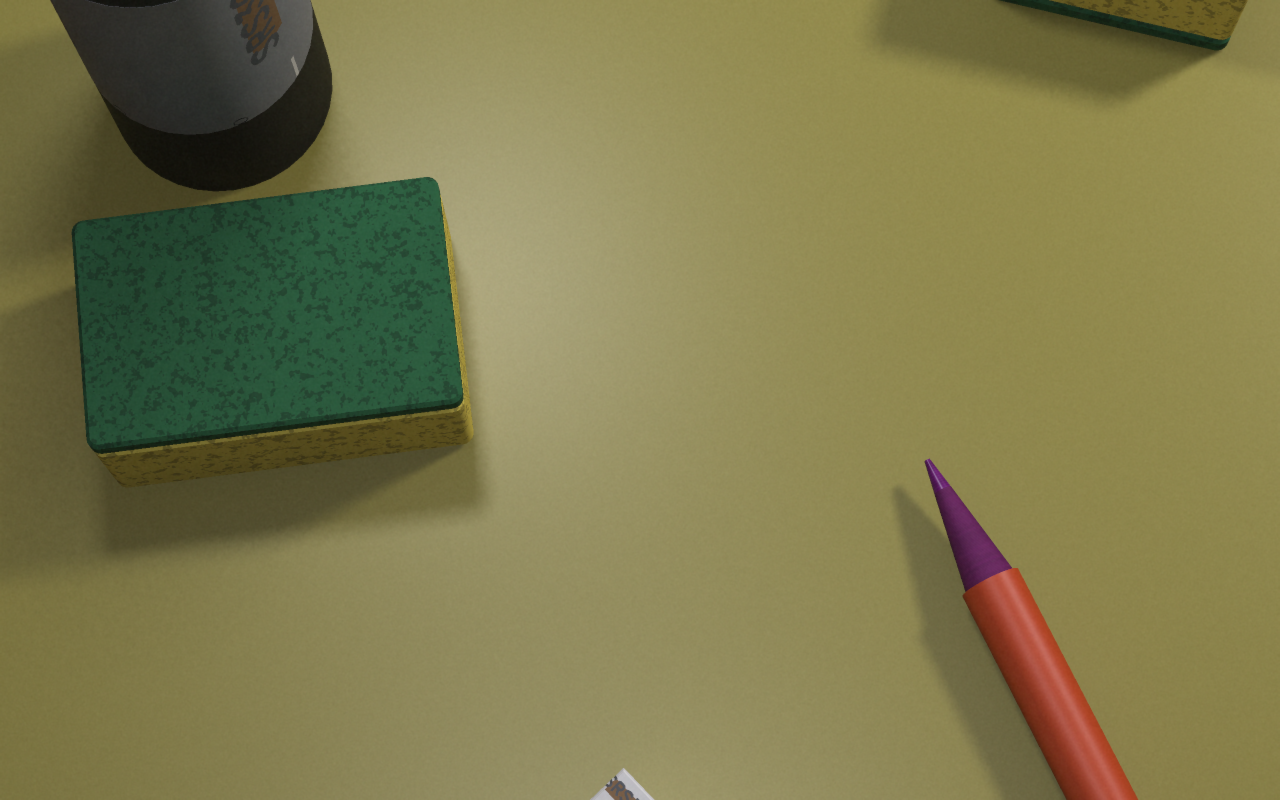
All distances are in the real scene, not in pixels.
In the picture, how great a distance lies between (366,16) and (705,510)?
168 mm

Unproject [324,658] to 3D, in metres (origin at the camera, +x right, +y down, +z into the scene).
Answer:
(-0.081, 0.066, 0.678)

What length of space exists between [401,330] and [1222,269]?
0.22 meters

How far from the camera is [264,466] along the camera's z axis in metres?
0.69

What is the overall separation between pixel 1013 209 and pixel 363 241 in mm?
175

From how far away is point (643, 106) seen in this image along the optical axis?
0.72 metres

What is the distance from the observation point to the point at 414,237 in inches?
26.31

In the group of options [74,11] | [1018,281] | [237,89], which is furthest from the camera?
[1018,281]

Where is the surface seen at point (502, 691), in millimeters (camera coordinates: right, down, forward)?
(-35, 74, 674)

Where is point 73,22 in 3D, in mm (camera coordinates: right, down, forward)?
(-134, -89, 628)

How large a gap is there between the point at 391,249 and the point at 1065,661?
19.8cm

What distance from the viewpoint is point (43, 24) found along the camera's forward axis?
73.0cm

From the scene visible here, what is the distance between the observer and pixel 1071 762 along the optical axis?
65.2 cm

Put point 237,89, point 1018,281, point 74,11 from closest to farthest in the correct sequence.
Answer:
point 74,11 → point 237,89 → point 1018,281

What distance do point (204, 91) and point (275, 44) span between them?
0.02 metres

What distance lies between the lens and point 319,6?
73.0 cm

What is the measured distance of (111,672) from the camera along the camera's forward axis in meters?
0.68

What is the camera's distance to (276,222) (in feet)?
2.20

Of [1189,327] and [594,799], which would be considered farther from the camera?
[1189,327]

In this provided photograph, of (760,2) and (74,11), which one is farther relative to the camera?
(760,2)

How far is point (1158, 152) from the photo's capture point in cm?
71.4

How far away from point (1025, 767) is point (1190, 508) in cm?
8.1
